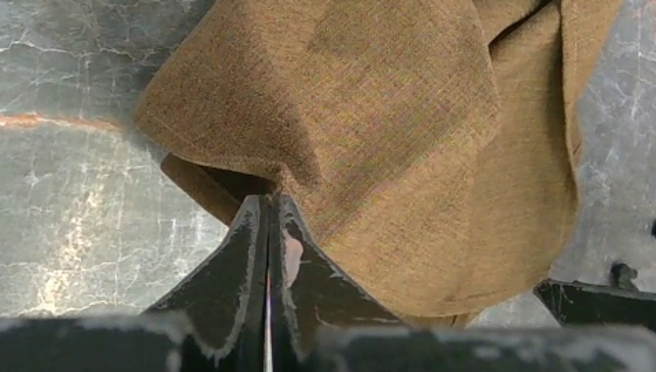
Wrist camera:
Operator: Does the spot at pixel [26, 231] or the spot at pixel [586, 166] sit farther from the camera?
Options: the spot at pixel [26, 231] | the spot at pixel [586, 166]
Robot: the spot at pixel [586, 166]
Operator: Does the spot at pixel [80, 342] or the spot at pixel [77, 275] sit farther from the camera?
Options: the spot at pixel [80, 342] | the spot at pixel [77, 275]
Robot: the spot at pixel [77, 275]
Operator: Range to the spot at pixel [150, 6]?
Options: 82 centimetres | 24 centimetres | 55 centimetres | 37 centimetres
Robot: 24 centimetres
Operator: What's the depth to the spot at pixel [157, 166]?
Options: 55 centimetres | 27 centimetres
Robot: 27 centimetres
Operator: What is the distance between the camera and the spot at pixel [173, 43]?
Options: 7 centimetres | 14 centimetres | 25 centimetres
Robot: 25 centimetres
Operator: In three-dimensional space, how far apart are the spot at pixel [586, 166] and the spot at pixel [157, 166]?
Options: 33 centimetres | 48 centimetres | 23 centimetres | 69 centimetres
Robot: 33 centimetres
